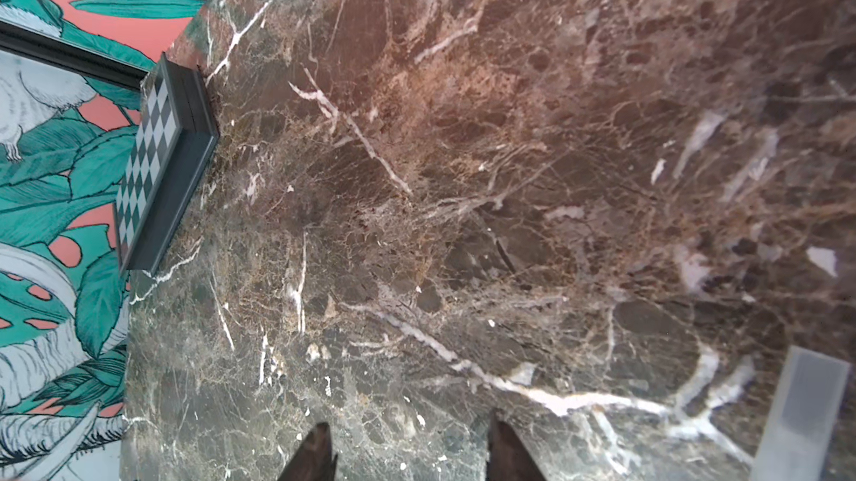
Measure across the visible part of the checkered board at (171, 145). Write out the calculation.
True span ≈ 25.1 cm
Opposite edges: (141, 268), (191, 69)
Span in the image = √((191 − 141)² + (268 − 69)²) = 205 px
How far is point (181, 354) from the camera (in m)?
0.422
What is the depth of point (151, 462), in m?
0.463
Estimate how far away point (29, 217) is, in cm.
54.1
